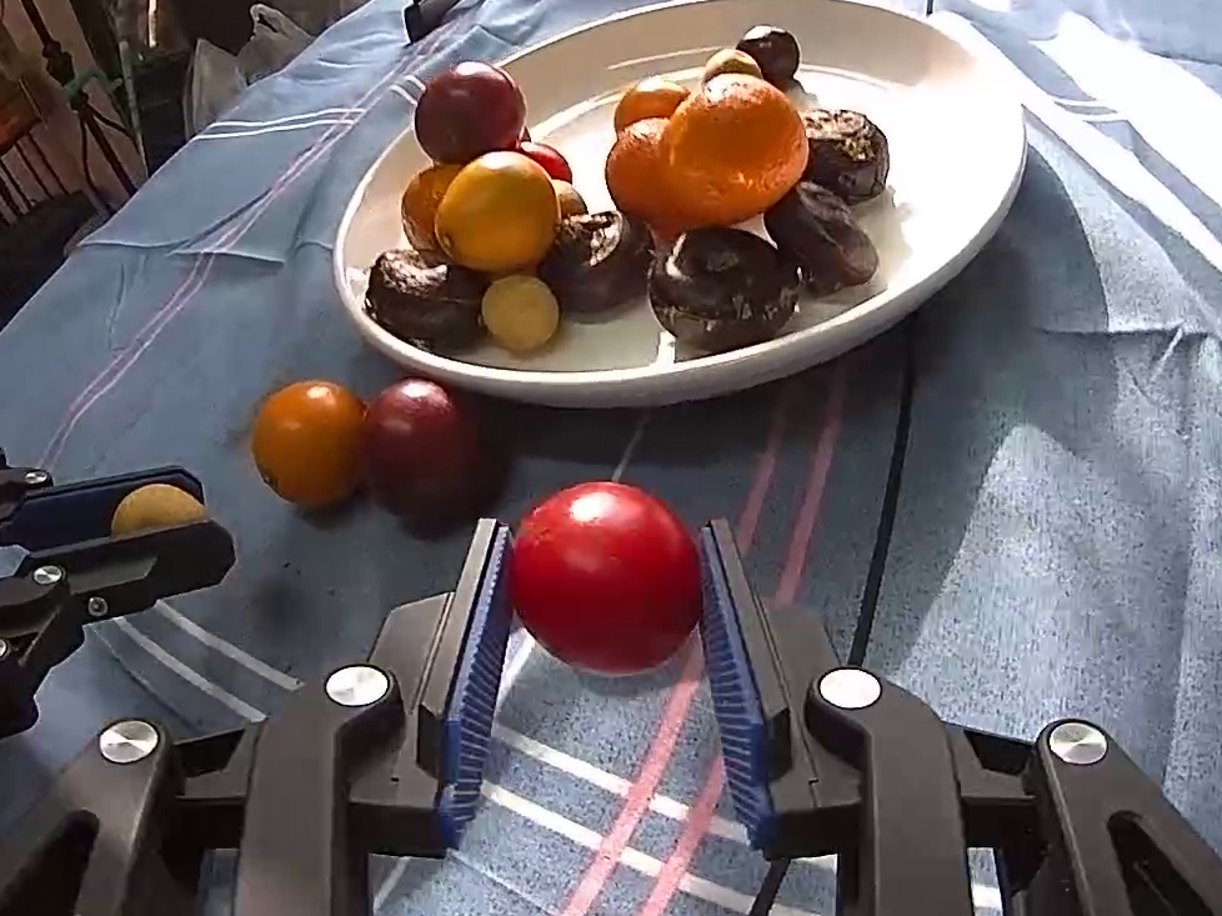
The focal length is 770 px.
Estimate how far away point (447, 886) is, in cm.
13.4
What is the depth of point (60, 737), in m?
0.170
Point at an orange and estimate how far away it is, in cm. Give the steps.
Pixel: (736, 149)
Opposite edges: (668, 160), (806, 137)
Span in the image = √((806 - 668)² + (160 - 137)²) = 140 px
Real span ≈ 4.0 cm
Distance = focal length · real span / span in the image = 770 · 4.0 / 140 = 22.0 cm
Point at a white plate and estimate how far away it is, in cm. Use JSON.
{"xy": [945, 109], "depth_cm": 26.5}
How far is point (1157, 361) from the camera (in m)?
0.171
